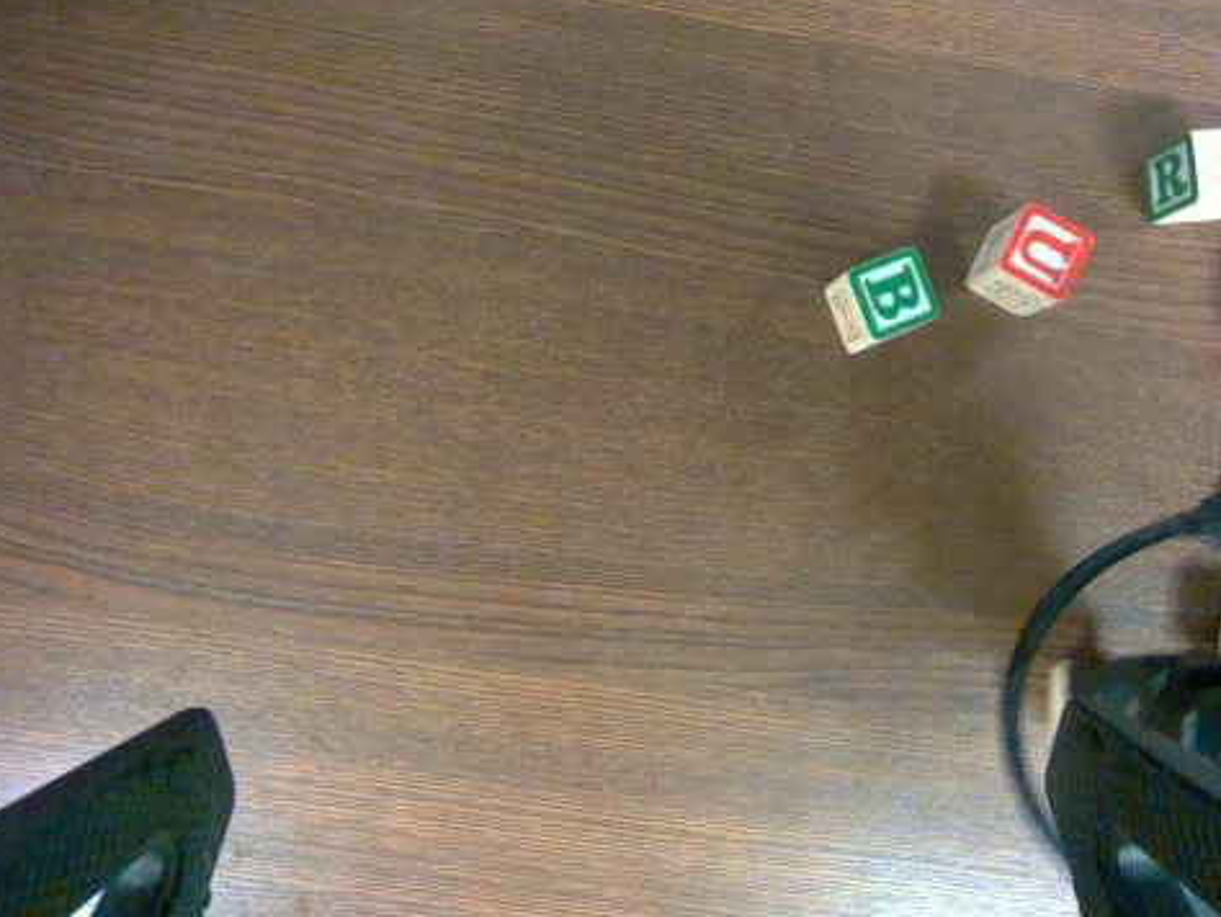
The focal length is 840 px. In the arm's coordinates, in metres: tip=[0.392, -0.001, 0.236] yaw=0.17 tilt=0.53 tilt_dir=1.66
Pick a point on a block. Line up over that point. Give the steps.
Block: pixel (1206, 168)
Spot straight below the gripper: (610, 581)
Gap right in the picture ≈ 0.232 m
Gap up in the picture ≈ 0.166 m
Picture right, in the arm's axes = (cos(yaw), sin(yaw)) = (cos(0.17), sin(0.17)) = (0.986, 0.169)
Picture up, in the arm's axes = (-sin(yaw), cos(yaw)) = (-0.169, 0.986)
Move = gap right × picture right + gap up × picture up = 0.232 × (0.986, 0.169) + 0.166 × (-0.169, 0.986) = (0.201, 0.203) m
Target = tip + move = (0.392, -0.001) + (0.201, 0.203) = (0.593, 0.202) m
Length of the move = √(0.201² + 0.203²) = 0.286 m
Lined up before moving (within 0.02 m)? 0.286 ≥ 0.02, so no
